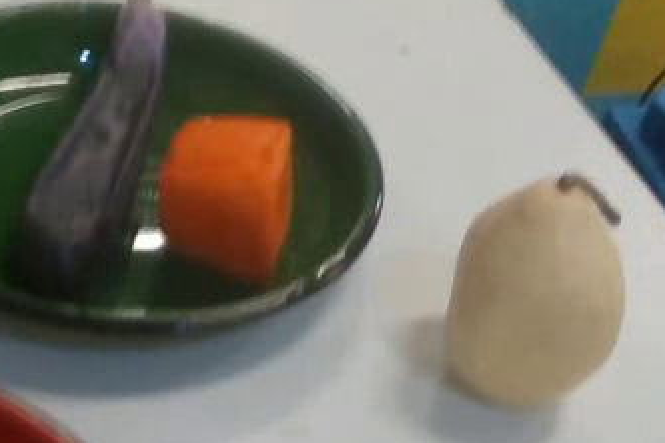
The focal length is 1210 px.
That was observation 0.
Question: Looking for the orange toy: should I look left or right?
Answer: left

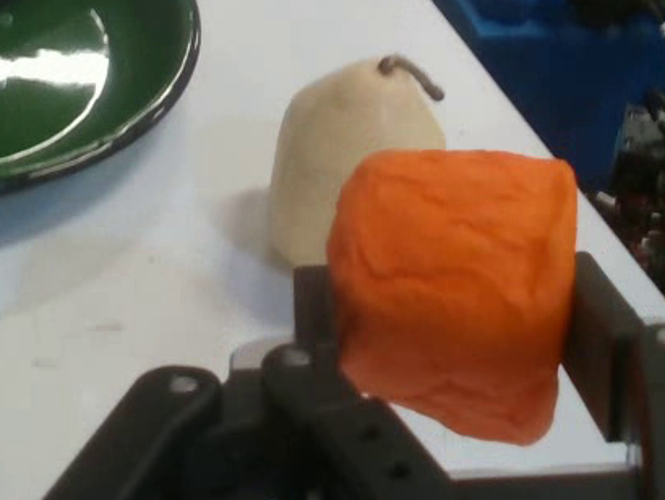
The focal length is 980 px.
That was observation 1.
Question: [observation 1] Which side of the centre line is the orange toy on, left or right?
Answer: right

